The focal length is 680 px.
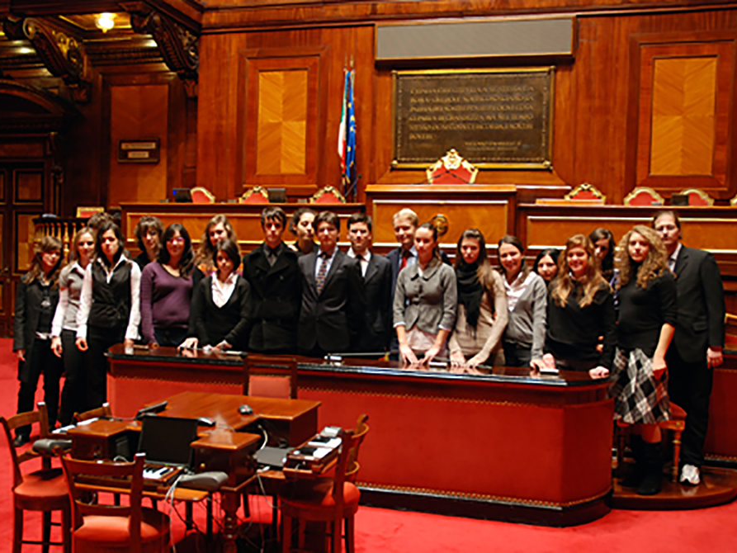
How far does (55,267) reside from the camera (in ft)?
16.4

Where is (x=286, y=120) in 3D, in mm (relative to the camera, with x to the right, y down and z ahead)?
(-1002, -1908, 8287)

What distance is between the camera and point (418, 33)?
314 inches

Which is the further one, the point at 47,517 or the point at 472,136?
the point at 472,136

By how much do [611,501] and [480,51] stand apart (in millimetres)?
5606

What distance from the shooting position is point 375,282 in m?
4.27

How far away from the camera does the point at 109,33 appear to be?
29.3 ft

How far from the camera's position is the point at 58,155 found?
30.1ft

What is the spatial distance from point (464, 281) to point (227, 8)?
6029 millimetres

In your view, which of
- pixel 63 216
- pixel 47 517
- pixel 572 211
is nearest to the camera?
pixel 47 517

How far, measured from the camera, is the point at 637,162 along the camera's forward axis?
757cm

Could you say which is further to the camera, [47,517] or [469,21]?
[469,21]

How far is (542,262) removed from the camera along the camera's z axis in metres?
4.37

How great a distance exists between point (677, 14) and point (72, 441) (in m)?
7.48

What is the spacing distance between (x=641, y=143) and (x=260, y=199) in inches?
168

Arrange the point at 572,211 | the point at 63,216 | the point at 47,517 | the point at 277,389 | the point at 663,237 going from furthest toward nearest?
the point at 63,216, the point at 572,211, the point at 663,237, the point at 277,389, the point at 47,517

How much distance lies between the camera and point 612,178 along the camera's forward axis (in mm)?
7615

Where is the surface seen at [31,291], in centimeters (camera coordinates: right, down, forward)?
(-244, 11, 487)

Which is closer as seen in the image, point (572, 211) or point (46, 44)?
point (572, 211)

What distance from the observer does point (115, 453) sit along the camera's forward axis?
8.66 ft

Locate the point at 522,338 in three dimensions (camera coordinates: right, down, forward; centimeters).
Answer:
(92, 37, 405)

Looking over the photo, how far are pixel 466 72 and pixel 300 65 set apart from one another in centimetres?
201

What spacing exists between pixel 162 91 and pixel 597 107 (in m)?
5.53
